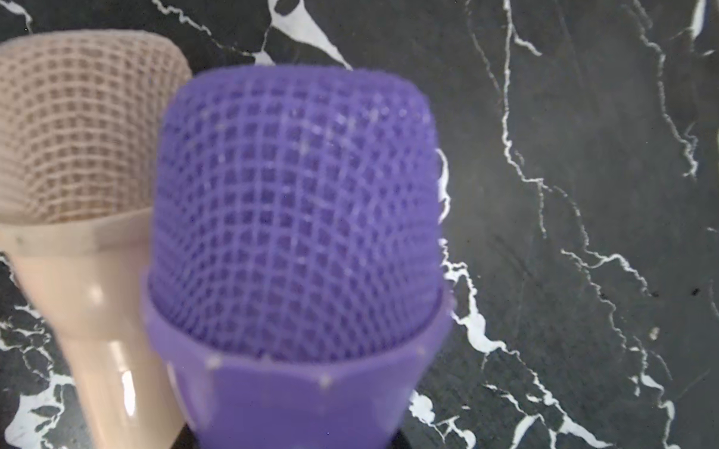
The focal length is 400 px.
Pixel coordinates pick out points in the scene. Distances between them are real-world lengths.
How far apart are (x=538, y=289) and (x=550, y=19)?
3.34 inches

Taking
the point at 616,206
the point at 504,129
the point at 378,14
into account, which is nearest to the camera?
the point at 378,14

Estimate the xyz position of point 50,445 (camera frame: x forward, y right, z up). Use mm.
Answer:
(120, -101, -67)

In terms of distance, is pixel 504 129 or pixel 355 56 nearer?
pixel 355 56

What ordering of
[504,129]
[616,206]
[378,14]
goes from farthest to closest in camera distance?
[616,206]
[504,129]
[378,14]

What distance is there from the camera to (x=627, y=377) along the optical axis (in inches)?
7.28

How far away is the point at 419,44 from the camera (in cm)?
11.8

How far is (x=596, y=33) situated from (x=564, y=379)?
118 millimetres

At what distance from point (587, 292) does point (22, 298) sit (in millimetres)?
190

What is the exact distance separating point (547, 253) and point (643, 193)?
0.126 feet

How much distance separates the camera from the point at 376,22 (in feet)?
0.37

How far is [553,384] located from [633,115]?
0.10 metres

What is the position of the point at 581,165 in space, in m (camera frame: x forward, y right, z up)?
(0.147, 0.072, 0.019)

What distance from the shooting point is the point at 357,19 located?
111mm

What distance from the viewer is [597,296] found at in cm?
16.7

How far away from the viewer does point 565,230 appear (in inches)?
6.05

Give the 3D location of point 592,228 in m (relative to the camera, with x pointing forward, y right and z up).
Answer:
(0.157, 0.080, -0.001)

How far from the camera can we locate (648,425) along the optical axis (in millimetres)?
197

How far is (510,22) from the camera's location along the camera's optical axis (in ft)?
0.41

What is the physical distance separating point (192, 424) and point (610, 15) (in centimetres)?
15.4

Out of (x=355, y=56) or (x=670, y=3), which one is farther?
(x=670, y=3)

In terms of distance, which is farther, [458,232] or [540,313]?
[540,313]

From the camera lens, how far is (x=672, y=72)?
0.15m
